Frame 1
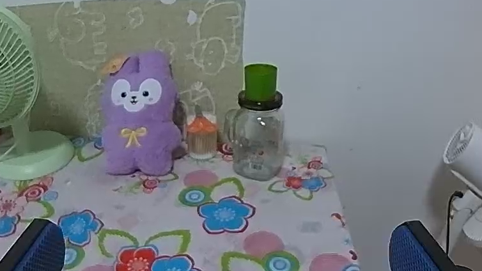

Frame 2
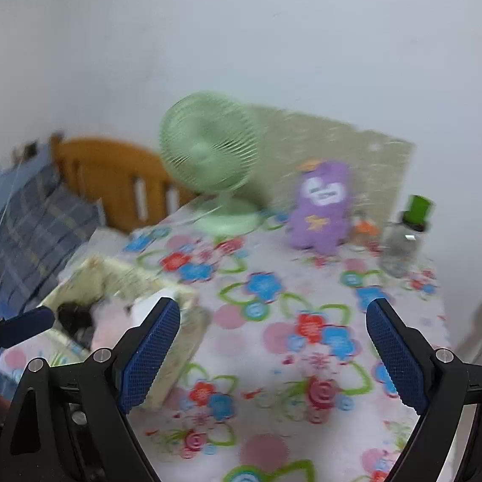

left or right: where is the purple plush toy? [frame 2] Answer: Right.
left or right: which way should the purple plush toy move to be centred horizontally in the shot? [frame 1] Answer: Right.
